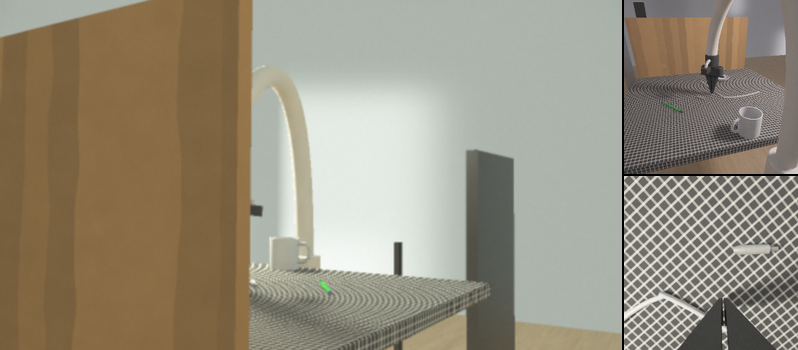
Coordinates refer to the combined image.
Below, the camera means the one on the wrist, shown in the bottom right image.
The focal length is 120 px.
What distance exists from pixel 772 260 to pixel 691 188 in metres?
0.123

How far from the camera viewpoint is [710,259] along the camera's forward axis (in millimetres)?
139

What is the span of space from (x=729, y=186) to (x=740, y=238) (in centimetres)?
5.9

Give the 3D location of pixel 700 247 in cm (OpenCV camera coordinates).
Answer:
(-1.1, -1.8, 13.9)

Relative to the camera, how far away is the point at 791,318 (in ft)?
0.456

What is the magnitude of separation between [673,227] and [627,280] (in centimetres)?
8.5

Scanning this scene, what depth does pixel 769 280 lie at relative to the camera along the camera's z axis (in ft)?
0.446

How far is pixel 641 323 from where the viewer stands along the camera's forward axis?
0.156 m

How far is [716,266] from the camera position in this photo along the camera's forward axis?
13.9cm

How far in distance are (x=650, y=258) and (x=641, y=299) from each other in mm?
52

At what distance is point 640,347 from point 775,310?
0.585 feet

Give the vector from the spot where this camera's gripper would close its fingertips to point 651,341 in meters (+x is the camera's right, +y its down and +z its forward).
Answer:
(-0.090, 0.052, 0.022)

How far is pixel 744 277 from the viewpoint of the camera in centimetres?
13.8

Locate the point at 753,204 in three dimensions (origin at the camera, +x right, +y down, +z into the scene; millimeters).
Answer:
(48, -66, 128)

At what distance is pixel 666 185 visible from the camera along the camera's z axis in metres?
0.134

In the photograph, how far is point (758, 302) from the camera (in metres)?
0.140

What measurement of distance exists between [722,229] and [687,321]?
0.396 ft

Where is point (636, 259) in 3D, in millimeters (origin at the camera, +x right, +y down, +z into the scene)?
(-87, -4, 147)

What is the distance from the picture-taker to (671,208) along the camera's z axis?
13.6cm
